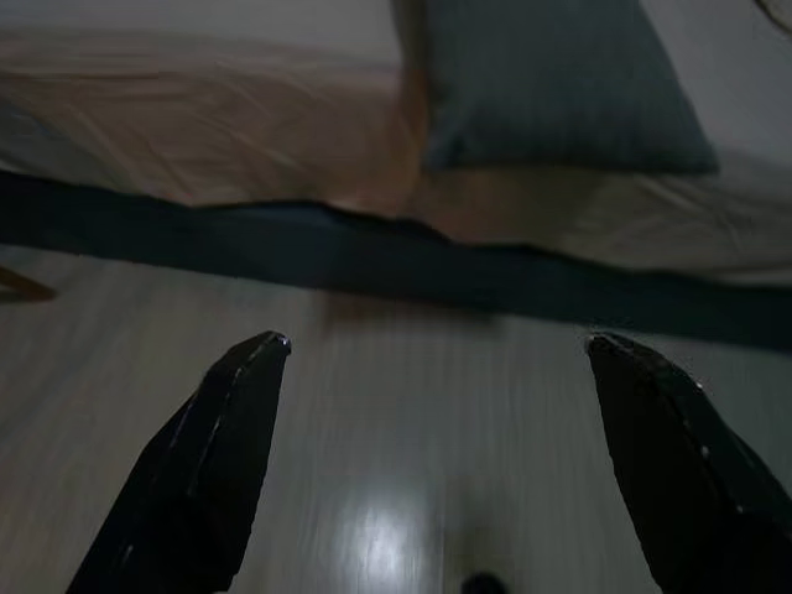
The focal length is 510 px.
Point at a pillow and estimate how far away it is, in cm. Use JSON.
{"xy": [542, 81], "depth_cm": 41.4}
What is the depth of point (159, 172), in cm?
64.6
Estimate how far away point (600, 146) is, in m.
0.430
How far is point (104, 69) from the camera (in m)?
0.526
